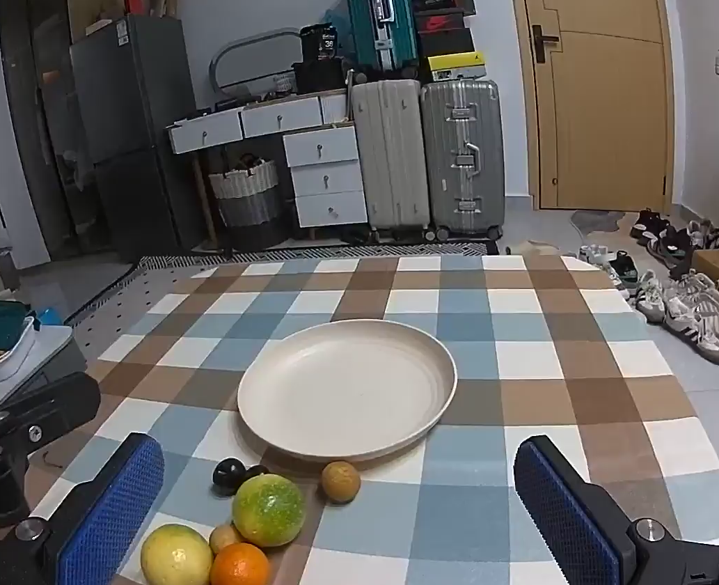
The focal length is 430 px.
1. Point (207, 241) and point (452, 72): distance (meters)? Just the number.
1.62
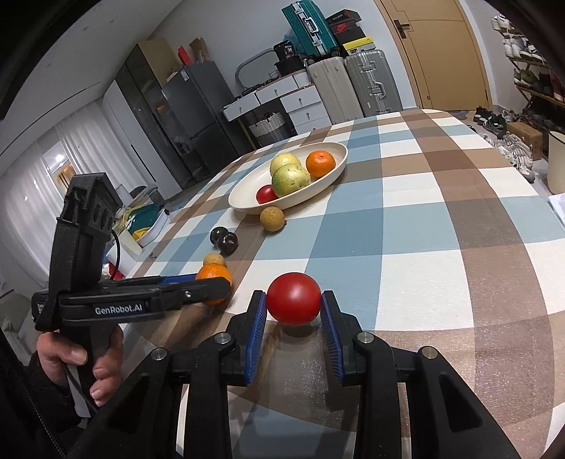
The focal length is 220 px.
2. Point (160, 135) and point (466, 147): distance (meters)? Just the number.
3.24
